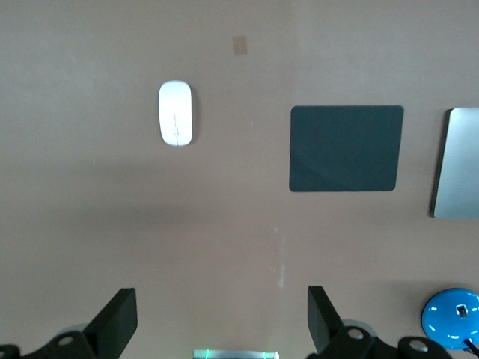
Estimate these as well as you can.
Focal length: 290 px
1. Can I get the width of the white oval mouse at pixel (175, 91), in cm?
Around 5.8 cm
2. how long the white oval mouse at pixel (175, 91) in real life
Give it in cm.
Around 11.5 cm
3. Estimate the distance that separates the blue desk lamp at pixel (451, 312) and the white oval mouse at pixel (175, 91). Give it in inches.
Around 28.0 in
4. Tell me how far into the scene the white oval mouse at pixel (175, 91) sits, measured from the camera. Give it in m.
Around 0.511 m
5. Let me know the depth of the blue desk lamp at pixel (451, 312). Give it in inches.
Around 23.7 in
